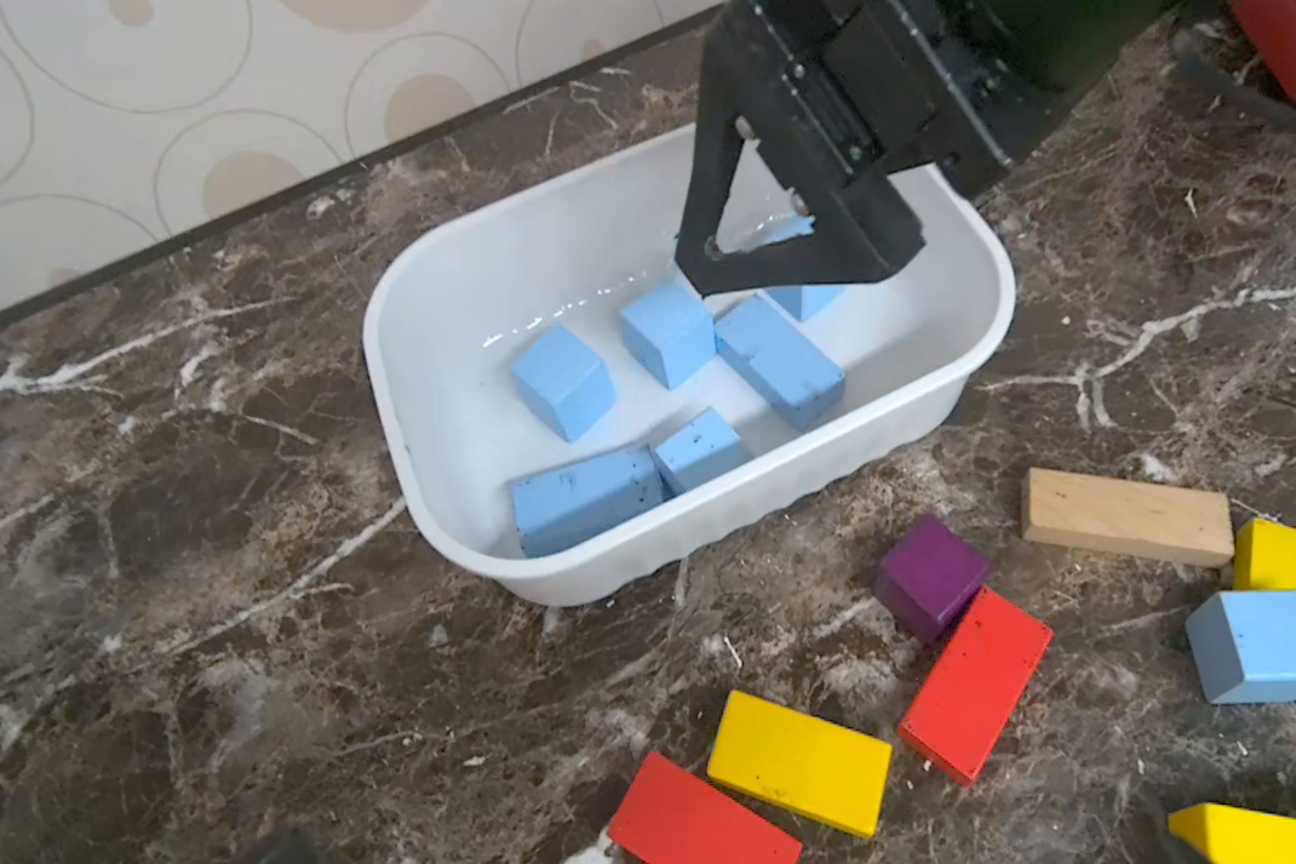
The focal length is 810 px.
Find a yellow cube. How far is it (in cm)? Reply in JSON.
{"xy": [785, 756], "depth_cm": 28.3}
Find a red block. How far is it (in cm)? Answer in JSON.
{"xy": [680, 822], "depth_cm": 27.5}
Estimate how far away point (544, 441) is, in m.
0.368
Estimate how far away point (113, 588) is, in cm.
34.9
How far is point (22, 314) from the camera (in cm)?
44.2
